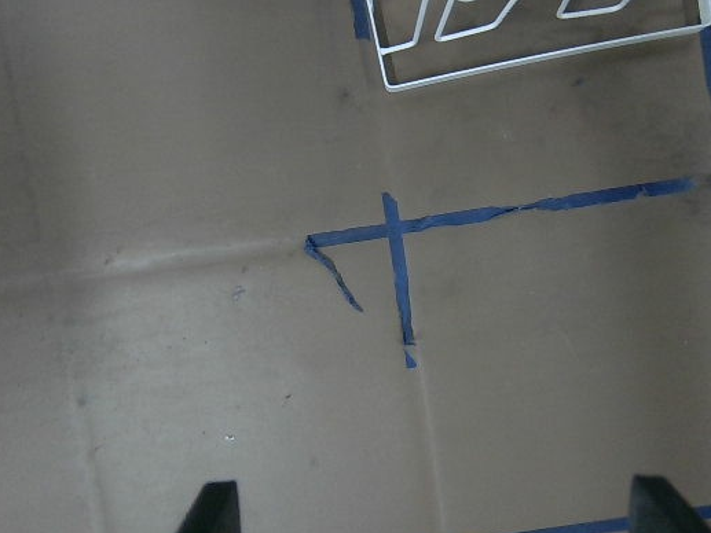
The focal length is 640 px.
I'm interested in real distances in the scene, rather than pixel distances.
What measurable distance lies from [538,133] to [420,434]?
0.763 feet

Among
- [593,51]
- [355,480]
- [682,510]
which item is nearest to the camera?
[682,510]

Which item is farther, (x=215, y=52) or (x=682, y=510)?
(x=215, y=52)

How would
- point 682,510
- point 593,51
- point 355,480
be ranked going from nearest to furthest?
point 682,510 < point 593,51 < point 355,480

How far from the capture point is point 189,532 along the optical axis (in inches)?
4.85

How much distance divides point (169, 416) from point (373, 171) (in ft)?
0.763

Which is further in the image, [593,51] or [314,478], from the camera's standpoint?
[314,478]

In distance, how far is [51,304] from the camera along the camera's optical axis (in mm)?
473

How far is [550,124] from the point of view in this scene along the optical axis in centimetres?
44.5

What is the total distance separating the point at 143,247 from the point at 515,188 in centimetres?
26.9

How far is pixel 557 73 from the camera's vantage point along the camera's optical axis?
0.443 metres

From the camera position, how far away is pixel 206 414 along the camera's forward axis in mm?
473

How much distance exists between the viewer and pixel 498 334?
45.8cm

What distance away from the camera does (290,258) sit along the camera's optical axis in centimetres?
46.2

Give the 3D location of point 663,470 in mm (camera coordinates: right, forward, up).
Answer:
(225, 459, -150)

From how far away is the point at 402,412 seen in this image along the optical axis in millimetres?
466

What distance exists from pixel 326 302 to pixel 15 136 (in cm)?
25.1

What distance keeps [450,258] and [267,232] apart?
0.434 ft

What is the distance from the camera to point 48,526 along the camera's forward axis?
486 millimetres

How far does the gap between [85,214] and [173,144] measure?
0.081 m

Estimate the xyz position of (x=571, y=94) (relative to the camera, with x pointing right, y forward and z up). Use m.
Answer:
(0.152, 0.443, 0.122)

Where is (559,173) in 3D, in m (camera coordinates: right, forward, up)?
(0.144, 0.448, 0.066)
